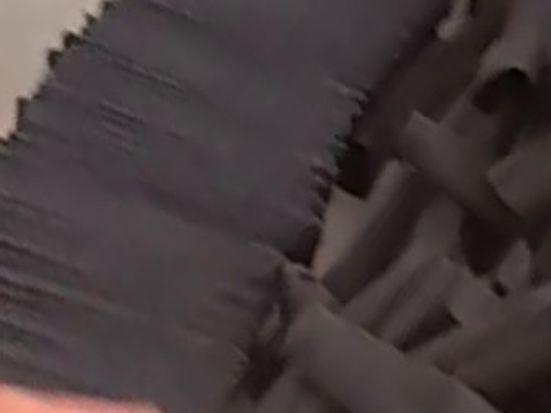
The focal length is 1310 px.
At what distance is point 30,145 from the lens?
0.63 metres

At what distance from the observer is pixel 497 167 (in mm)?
644

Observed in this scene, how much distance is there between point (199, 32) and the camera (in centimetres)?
70.6

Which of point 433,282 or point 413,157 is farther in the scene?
point 413,157

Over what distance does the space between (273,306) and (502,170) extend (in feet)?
0.46

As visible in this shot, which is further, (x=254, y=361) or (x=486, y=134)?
(x=486, y=134)

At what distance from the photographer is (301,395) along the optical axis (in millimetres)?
556

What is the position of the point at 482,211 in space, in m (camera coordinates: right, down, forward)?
(0.101, 0.002, 0.640)

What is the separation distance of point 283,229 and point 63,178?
0.11 m

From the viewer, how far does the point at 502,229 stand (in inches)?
25.12

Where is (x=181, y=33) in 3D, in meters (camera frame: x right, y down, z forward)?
(-0.051, -0.093, 0.701)

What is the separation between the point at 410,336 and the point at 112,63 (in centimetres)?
22.0

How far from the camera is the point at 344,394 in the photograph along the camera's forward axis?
52.8cm

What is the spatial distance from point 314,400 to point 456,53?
27.2 centimetres

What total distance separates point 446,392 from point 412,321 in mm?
47

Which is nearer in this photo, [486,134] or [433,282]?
[433,282]

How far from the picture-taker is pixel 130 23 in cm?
70.2

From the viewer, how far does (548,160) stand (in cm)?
63.3

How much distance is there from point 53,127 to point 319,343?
0.19 m

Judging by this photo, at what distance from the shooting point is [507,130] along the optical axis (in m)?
0.67

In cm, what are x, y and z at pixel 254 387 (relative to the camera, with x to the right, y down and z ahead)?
(-0.9, 7.9, 57.1)
